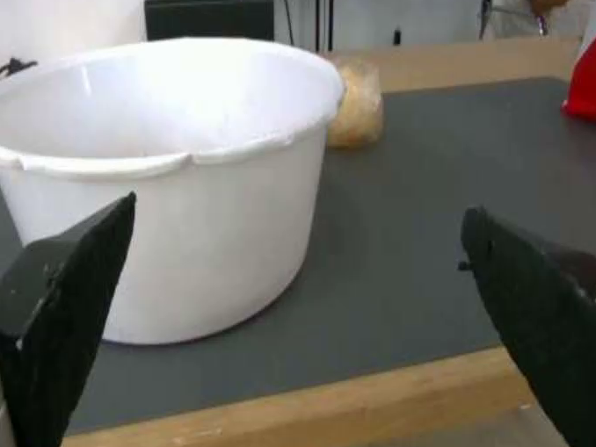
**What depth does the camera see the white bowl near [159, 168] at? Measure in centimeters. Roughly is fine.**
18cm

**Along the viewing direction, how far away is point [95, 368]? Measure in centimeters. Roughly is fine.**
22cm

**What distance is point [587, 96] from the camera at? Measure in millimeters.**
505mm

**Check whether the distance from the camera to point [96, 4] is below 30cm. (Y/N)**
N

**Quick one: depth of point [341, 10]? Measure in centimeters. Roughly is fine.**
297cm

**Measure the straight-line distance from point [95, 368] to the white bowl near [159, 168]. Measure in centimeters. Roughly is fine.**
10cm

